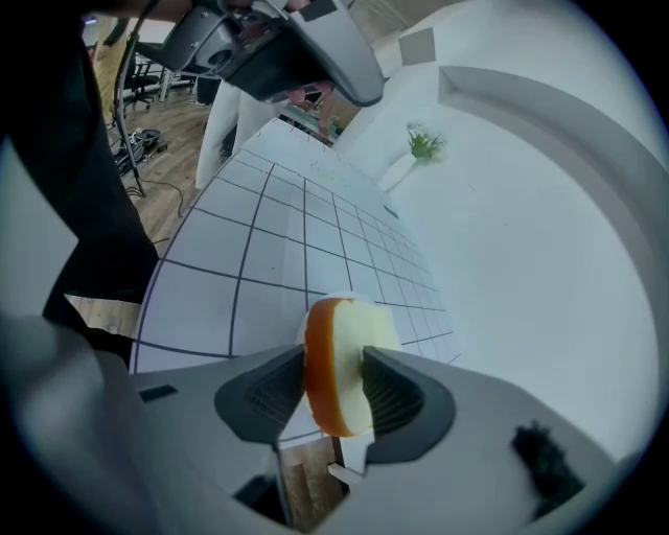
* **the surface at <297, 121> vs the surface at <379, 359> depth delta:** 80.2 cm.
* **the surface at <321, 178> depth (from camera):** 34.9 cm.
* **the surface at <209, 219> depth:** 13.7 cm.
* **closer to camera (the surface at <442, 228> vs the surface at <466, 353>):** The surface at <466, 353>.
